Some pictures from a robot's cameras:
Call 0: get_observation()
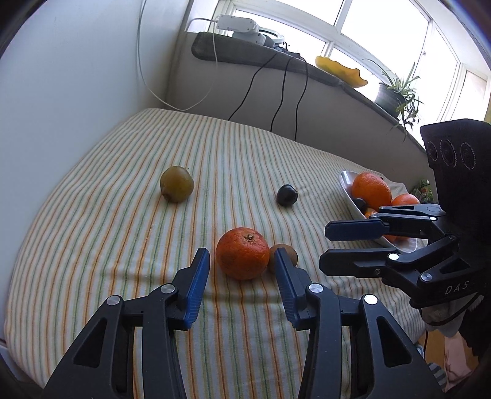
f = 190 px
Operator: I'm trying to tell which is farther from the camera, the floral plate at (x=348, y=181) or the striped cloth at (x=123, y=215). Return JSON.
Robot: {"value": "floral plate"}
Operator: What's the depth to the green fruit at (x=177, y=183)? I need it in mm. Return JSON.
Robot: {"value_mm": 163}
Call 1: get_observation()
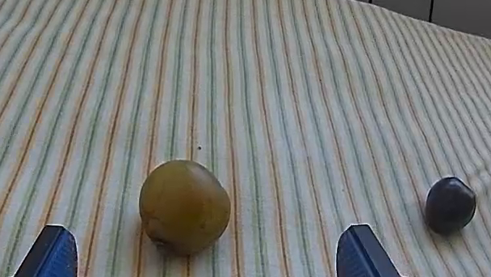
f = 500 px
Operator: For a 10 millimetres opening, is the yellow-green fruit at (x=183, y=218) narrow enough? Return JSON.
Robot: {"value": false}
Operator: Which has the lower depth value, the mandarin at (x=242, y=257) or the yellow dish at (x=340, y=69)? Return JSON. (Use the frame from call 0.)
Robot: {"value": "mandarin"}
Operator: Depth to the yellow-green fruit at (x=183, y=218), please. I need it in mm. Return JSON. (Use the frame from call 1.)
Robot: {"value_mm": 168}
